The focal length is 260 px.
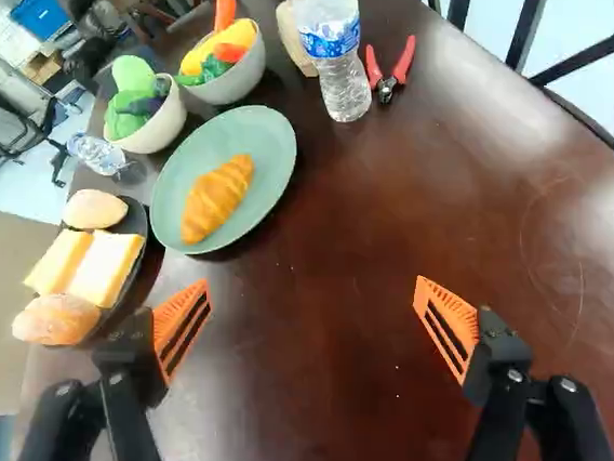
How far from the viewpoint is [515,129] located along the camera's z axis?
0.255m

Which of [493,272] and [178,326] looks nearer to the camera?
[178,326]

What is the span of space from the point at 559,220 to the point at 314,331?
23.5 centimetres

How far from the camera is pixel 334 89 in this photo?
1.011 ft

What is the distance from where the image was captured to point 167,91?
0.433 metres

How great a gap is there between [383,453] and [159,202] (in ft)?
1.362

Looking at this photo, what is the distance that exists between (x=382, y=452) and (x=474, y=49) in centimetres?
44.5

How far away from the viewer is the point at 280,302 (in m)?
0.273

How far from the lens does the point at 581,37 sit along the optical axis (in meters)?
1.025

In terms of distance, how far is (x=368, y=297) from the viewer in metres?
0.241

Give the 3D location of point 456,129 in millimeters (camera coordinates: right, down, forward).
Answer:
(165, -111, 281)

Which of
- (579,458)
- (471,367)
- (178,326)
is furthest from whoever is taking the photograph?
(178,326)

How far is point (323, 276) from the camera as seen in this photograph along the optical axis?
0.267 m

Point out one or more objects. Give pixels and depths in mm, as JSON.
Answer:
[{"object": "upright bottle", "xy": [330, 51], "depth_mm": 265}, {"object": "bread plate", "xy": [135, 218], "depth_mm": 427}, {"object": "green plate", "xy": [264, 163], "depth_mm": 366}]

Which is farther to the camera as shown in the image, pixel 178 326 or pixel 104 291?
pixel 104 291

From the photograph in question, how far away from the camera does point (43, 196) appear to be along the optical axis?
2.549 meters

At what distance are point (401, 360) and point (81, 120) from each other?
399.2cm

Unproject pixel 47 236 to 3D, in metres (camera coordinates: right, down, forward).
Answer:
(-0.704, 0.016, 0.697)
